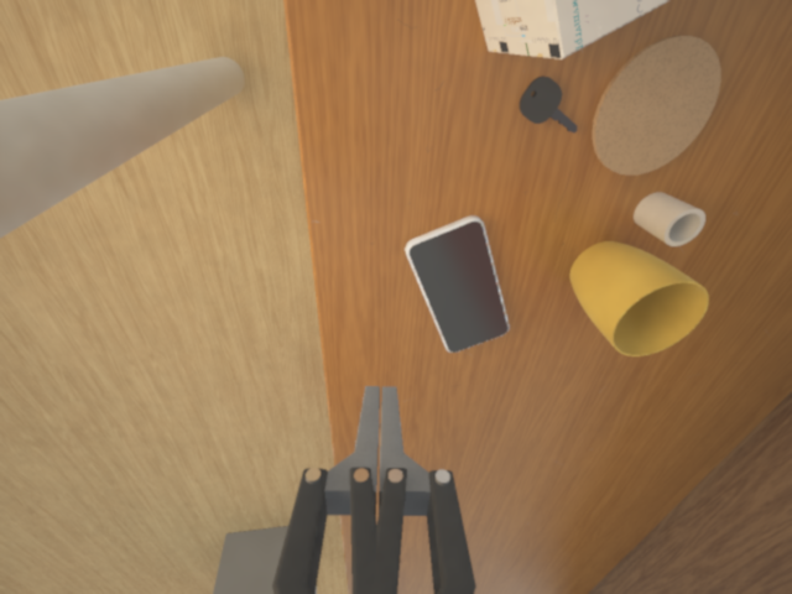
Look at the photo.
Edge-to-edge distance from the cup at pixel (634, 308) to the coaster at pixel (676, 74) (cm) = 6
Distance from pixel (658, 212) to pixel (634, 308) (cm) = 9
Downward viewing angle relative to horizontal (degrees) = 54
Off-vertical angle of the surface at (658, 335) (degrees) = 1
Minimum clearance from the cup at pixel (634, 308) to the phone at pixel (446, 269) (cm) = 7
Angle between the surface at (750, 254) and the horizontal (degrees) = 0
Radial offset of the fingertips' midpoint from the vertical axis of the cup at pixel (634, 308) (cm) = 24
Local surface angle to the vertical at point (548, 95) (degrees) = 90
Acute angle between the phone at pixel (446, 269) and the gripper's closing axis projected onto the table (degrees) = 67
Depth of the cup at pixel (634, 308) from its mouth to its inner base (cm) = 8
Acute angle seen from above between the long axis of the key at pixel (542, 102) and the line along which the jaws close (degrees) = 31
